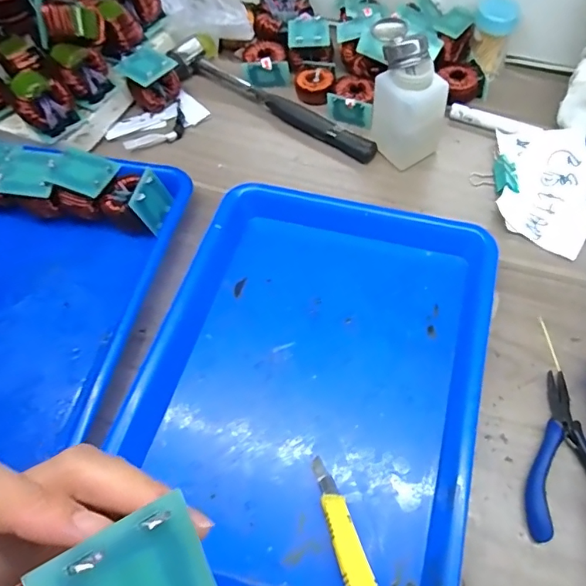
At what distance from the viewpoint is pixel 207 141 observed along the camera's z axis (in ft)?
1.79

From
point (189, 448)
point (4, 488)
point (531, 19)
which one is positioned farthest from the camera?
point (531, 19)

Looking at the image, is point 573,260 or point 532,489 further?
point 573,260

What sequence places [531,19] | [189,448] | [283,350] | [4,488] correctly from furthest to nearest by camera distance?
1. [531,19]
2. [283,350]
3. [189,448]
4. [4,488]

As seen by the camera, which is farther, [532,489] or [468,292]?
[468,292]

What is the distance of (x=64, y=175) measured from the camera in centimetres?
45.4

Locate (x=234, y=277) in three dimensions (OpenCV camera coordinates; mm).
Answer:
(-48, -12, 438)

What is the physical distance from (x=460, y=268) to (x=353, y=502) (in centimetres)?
21.4

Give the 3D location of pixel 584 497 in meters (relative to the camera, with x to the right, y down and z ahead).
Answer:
(0.213, 0.150, 0.302)

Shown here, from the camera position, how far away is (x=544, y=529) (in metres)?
0.29

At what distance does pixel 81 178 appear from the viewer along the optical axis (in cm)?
45.5

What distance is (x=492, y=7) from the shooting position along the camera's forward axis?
501 millimetres

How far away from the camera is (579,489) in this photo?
30.5cm

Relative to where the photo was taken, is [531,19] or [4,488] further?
[531,19]

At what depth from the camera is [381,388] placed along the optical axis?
0.36 metres

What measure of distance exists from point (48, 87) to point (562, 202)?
19.66 inches

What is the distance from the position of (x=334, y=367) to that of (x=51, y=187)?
0.960ft

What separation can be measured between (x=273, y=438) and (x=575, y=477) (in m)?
0.23

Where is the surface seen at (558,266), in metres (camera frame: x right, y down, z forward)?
(0.251, -0.024, 0.407)

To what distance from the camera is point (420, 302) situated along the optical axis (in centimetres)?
40.0

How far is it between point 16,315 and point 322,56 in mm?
412

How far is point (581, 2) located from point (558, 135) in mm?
151

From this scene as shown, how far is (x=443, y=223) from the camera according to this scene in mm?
410
